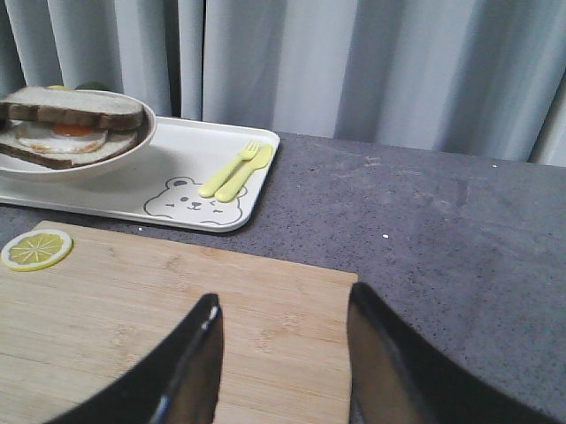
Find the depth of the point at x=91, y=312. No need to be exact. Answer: 0.35 meters
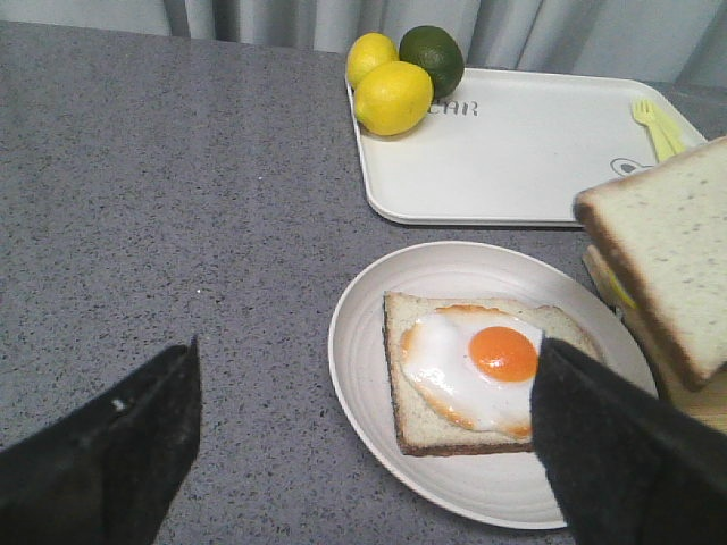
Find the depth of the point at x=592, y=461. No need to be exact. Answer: 0.09 meters
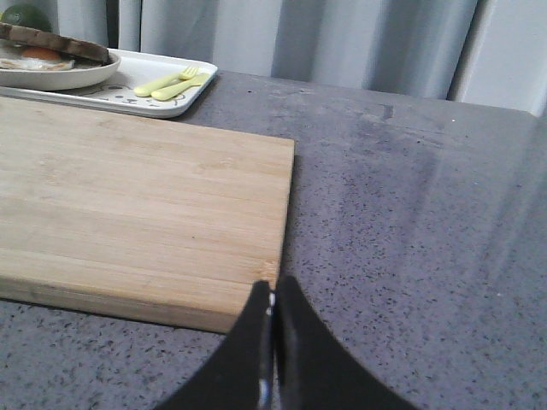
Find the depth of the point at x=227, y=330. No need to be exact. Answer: 0.20 meters
